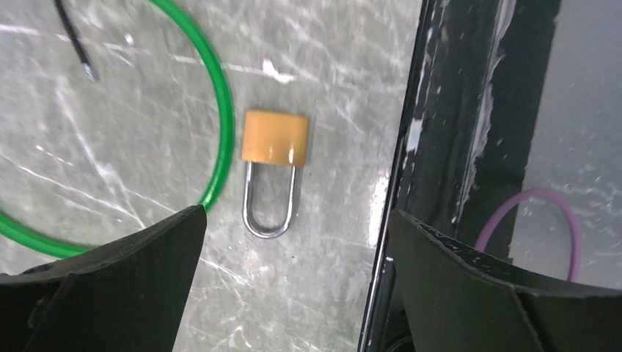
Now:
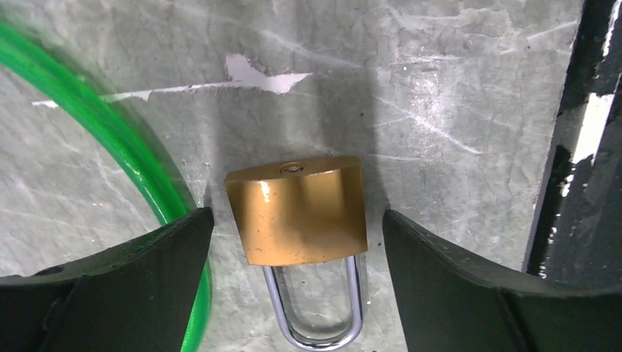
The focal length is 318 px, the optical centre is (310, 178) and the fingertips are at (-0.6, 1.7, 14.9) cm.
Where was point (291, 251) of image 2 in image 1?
[264, 154]
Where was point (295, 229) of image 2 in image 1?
[271, 142]
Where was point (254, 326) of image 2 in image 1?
[224, 217]
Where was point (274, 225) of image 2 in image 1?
[262, 137]
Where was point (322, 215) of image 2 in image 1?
[286, 139]
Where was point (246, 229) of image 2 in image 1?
[247, 136]
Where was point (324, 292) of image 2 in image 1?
[273, 200]
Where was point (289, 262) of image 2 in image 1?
[261, 160]
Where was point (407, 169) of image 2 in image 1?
[331, 134]
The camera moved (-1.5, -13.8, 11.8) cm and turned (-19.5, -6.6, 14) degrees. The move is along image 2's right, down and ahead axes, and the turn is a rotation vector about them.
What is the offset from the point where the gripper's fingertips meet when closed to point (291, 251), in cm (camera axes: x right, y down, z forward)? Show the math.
In image 1: (264, 154)
Lens distortion: small
Without the rotation = (264, 154) rotated by (19.5, 6.6, -14) degrees = (280, 48)
Parallax in y = 48 - 251 = -203 px
Pixels from centre = 48 - 178 = -130 px
Depth = (focal length × move down - pixels from centre × move ahead) / parallax = (318 × (-13.8) - (-130) × 11.8) / (-203) = (-4388.4 - (-1534)) / (-203) = -2854.4 / (-203) = 14.1 cm
Right of the camera = (x - centre x) × depth / focal length = (291 - 310) × 14.1 / 318 = -0.8 cm
Down from the camera = (y - centre y) × depth / focal length = (251 - 178) × 14.1 / 318 = 3.2 cm
Offset = (right, down, depth) - fingertips = (-0.8, 3.2, 14.1) - (-0.6, 1.7, 14.9) = (-0.2, 1.5, -0.8) cm
Is that point where the fingertips would close? yes
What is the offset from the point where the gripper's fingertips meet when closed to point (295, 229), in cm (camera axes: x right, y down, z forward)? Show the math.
In image 1: (271, 142)
Lens distortion: small
Without the rotation = (271, 142) rotated by (19.5, 6.6, -14) degrees = (284, 33)
Parallax in y = 33 - 229 = -196 px
Pixels from centre = 33 - 178 = -145 px
Depth = (focal length × move down - pixels from centre × move ahead) / parallax = (318 × (-13.8) - (-145) × 11.8) / (-196) = (-4388.4 - (-1711)) / (-196) = -2677.4 / (-196) = 13.7 cm
Right of the camera = (x - centre x) × depth / focal length = (295 - 310) × 13.7 / 318 = -0.6 cm
Down from the camera = (y - centre y) × depth / focal length = (229 - 178) × 13.7 / 318 = 2.2 cm
Offset = (right, down, depth) - fingertips = (-0.6, 2.2, 13.7) - (-0.6, 1.7, 14.9) = (0.0, 0.5, -1.2) cm
Is that point where the fingertips would close? yes
